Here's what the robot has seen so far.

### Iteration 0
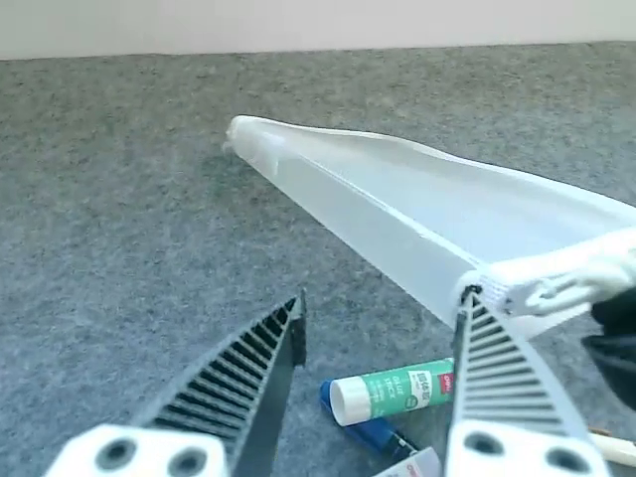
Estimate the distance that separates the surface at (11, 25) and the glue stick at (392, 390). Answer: 47.5 centimeters
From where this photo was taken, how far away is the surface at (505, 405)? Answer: 8.1 centimeters
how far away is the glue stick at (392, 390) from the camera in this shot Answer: 20.1 centimeters
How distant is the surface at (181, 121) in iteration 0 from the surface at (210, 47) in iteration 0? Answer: 12.2 centimeters

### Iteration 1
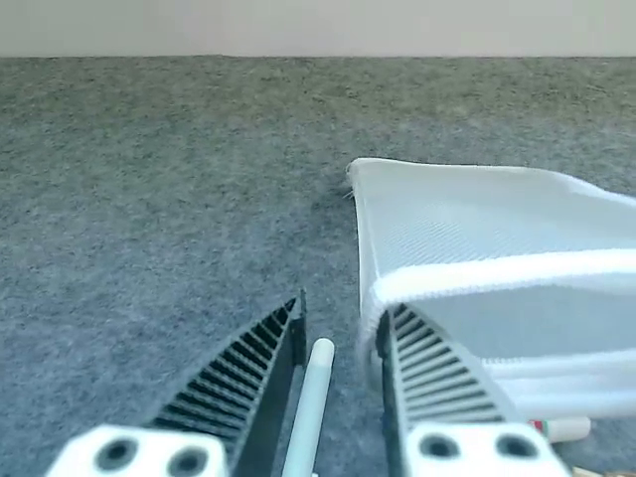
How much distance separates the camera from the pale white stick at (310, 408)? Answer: 20.2 centimeters

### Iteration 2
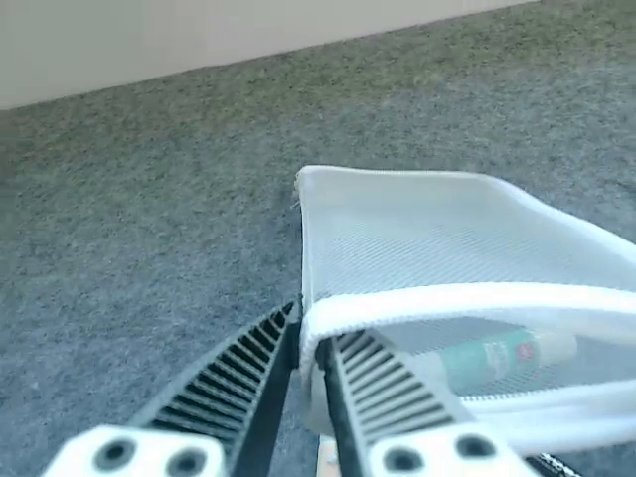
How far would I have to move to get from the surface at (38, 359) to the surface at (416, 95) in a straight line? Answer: 34.3 centimeters

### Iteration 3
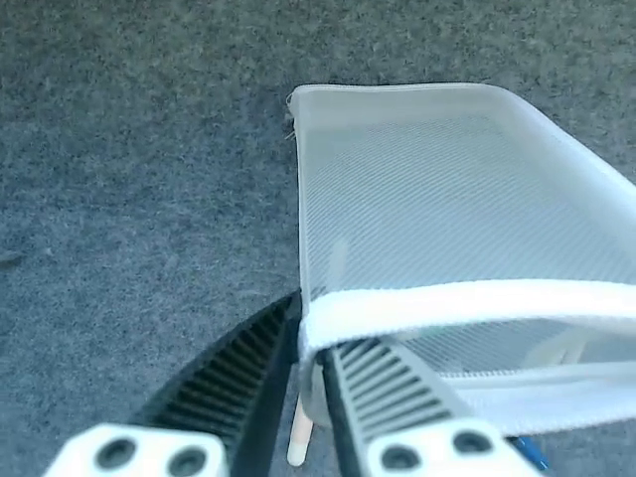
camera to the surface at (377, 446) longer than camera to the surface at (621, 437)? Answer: nope
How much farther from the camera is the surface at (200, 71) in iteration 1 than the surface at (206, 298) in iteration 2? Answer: 13.2 centimeters
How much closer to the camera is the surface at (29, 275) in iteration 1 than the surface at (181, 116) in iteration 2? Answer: 15.8 centimeters

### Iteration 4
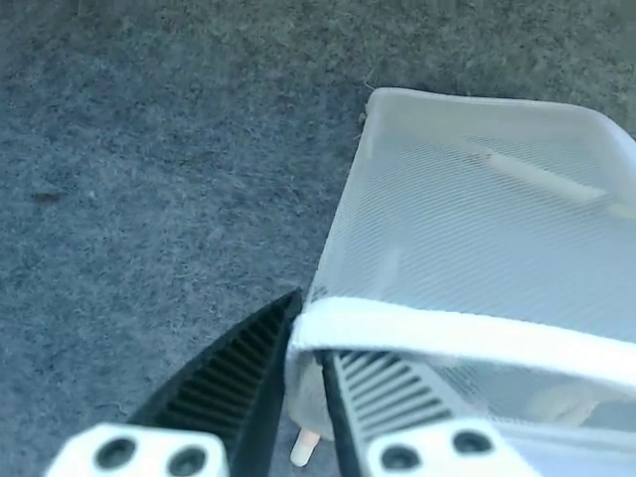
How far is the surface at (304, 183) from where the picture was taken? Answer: 28.1 centimeters
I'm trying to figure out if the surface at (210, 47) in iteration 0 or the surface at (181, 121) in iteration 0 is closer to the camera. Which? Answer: the surface at (181, 121) in iteration 0
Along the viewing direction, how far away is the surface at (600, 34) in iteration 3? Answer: 28.1 centimeters
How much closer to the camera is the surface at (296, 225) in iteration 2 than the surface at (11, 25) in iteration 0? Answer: 10.6 centimeters
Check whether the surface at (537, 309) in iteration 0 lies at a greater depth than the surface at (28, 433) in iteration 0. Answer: nope
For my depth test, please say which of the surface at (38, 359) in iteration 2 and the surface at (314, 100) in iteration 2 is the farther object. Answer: the surface at (314, 100) in iteration 2
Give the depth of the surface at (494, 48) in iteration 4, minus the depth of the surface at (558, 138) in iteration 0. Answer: -8.0 centimeters
